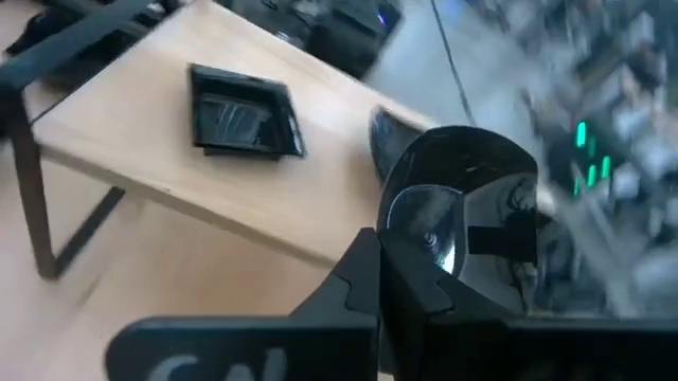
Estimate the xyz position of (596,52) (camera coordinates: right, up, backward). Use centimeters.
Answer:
(256.6, 133.8, -336.8)

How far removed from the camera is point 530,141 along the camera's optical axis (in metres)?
3.17

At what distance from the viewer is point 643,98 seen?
278.9 centimetres

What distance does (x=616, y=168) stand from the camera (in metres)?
2.59

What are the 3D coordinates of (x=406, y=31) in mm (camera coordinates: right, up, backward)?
(675, 1528, -3344)

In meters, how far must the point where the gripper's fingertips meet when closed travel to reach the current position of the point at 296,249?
0.08

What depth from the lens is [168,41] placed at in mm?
228

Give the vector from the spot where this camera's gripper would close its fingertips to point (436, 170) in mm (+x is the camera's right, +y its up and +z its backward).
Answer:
(30, 25, -31)

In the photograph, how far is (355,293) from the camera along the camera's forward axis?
6.5 cm

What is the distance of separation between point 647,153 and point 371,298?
11.396ft

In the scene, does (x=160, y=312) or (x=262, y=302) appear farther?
(x=262, y=302)

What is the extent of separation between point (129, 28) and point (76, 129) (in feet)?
1.03

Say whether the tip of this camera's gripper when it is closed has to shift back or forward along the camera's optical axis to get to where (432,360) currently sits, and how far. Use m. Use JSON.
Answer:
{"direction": "back", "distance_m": 0.053}

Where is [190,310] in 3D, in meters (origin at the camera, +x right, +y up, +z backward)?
(-0.118, -0.099, -0.276)

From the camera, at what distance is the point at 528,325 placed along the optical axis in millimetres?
35

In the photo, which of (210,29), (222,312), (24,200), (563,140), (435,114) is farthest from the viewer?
(563,140)

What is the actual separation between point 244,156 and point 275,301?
170 millimetres

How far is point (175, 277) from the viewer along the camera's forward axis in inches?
11.23

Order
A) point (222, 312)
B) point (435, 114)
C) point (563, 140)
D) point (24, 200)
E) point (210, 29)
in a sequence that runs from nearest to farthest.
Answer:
1. point (24, 200)
2. point (210, 29)
3. point (222, 312)
4. point (435, 114)
5. point (563, 140)

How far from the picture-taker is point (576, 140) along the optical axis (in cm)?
283.8

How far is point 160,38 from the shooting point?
0.23 m

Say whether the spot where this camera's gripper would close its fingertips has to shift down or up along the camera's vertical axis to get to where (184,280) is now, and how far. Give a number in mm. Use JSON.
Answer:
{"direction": "down", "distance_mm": 59}

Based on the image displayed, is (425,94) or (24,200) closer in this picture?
(24,200)

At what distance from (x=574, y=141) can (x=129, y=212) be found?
3.37 meters

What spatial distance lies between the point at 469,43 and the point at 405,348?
4359 mm

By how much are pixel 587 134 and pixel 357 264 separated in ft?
11.13

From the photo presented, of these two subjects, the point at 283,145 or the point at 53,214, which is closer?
the point at 283,145
